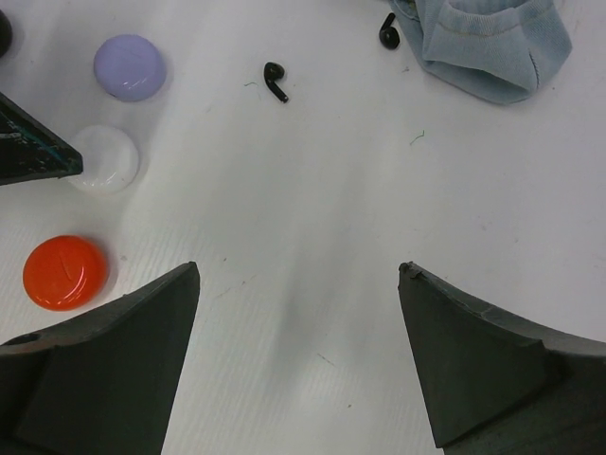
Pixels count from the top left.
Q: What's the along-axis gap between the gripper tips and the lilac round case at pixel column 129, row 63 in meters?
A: Still 0.176 meters.
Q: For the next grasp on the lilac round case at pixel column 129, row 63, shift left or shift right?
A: For the lilac round case at pixel column 129, row 63, it's left.
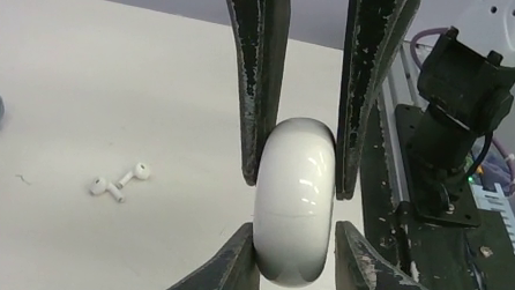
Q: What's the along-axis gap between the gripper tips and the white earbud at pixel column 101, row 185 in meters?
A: Still 0.160 meters.
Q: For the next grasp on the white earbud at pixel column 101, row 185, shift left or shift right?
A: For the white earbud at pixel column 101, row 185, it's left.
